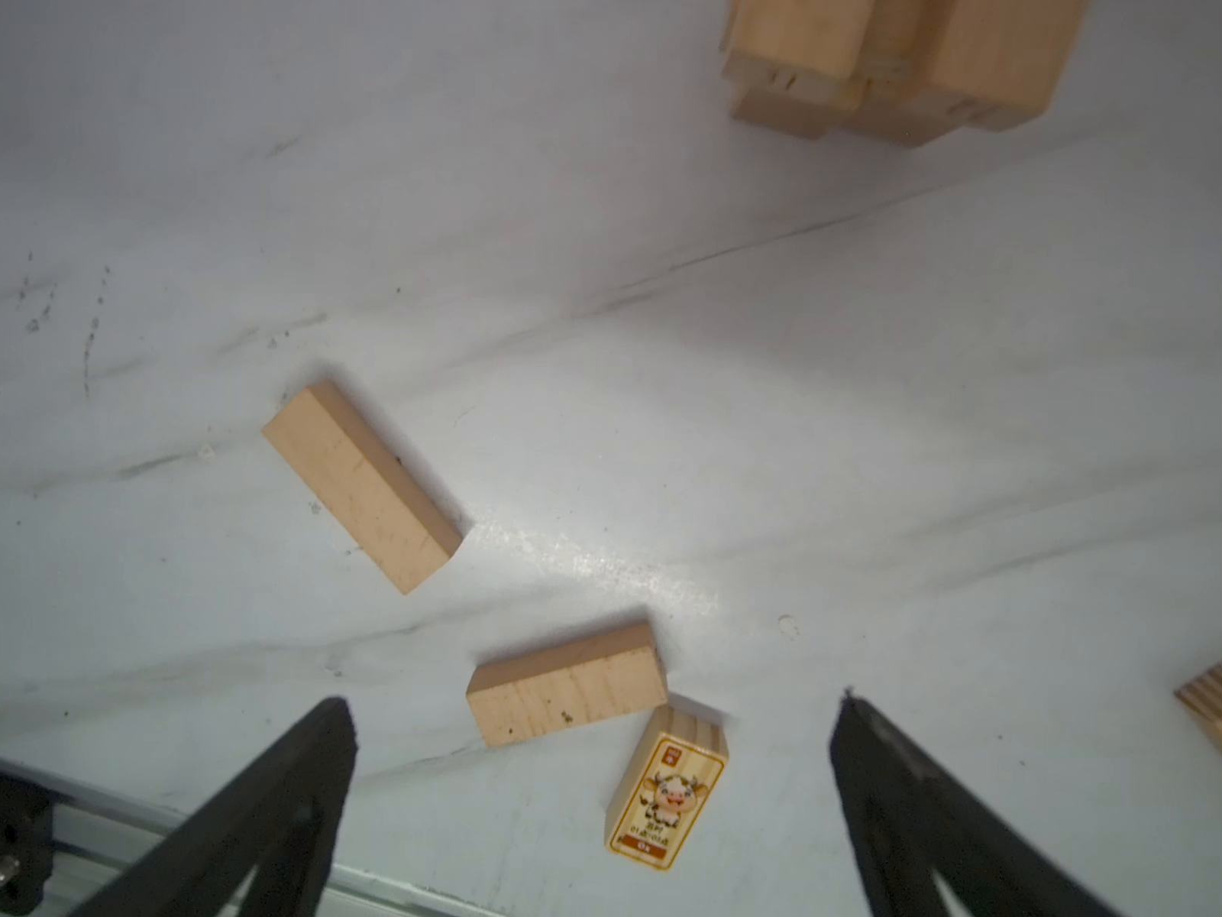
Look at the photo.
To reach the ox-printed wood block at <681, 756>, which vertical direction in the picture must the plain light-tan wood block at <320, 434> travel?
(A) down
(B) up
Answer:
(A) down
Do you think the ox-printed wood block at <681, 756> is too wide for the gripper fingers if they open to 2 centimeters?
(A) No
(B) Yes
Answer:
(B) Yes
Does the plain light-tan wood block at <320, 434> have to shift right or left so it's in the horizontal middle of the photo?
(A) left
(B) right
Answer:
(B) right
Could you check if the ox-printed wood block at <681, 756> is to the left or right of the plain light-tan wood block at <320, 434> in this image?
(A) right
(B) left
Answer:
(A) right
